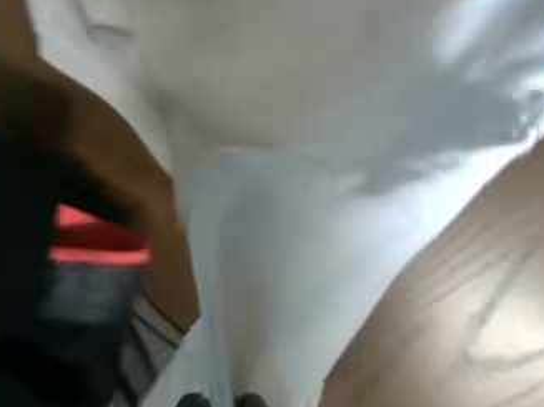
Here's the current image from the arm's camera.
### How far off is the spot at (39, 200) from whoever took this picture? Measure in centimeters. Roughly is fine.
approx. 30 cm

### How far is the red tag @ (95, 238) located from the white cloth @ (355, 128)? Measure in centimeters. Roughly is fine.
approx. 18 cm

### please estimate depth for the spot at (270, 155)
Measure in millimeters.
approx. 346 mm

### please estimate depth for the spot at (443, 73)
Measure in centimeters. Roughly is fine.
approx. 34 cm

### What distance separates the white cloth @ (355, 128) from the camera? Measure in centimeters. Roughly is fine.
approx. 35 cm

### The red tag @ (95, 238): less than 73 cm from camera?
yes

